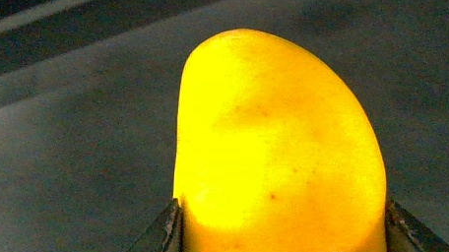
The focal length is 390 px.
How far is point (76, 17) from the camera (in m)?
0.505
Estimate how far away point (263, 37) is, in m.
0.116
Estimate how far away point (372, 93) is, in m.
0.399
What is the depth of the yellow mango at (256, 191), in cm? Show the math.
True span ≈ 5.1 cm
Endpoints: (174, 191), (385, 191)
Apparent span = 385 − 174 = 211 px
Depth = focal length × true span / apparent span = 390 × 5.1 / 211 = 9.4 cm
